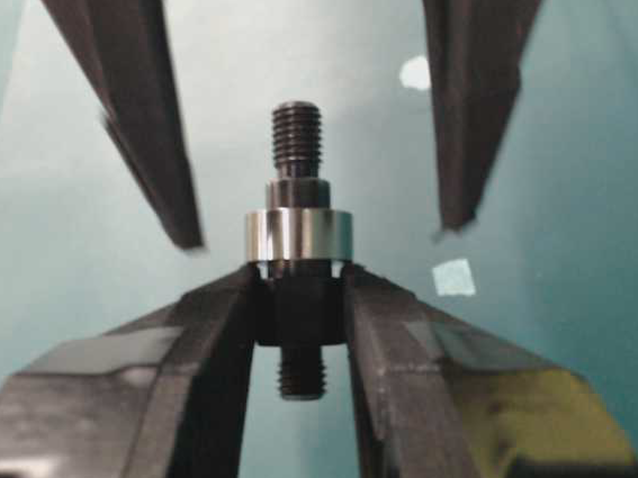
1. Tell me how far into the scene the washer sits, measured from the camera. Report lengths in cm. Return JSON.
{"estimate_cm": 15.6}
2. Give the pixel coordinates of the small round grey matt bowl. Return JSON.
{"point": null}
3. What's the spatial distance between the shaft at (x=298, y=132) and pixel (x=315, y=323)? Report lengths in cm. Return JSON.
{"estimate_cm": 4.2}
